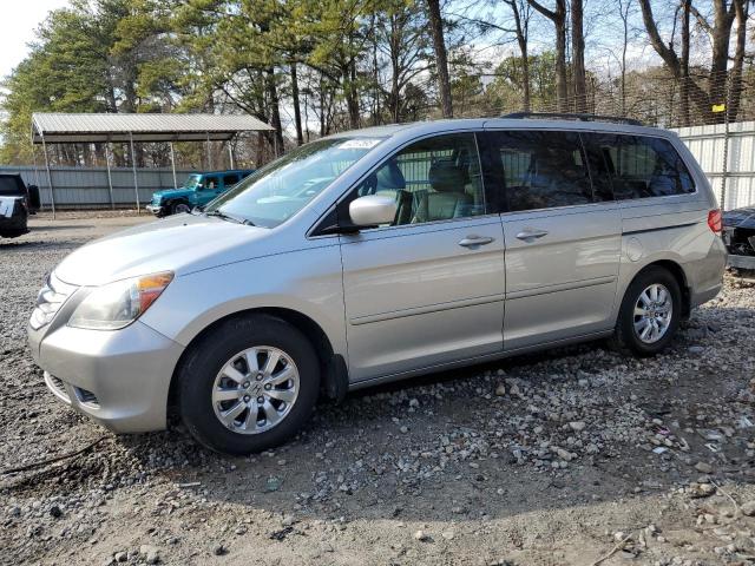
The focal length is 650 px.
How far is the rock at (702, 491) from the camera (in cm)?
315.2
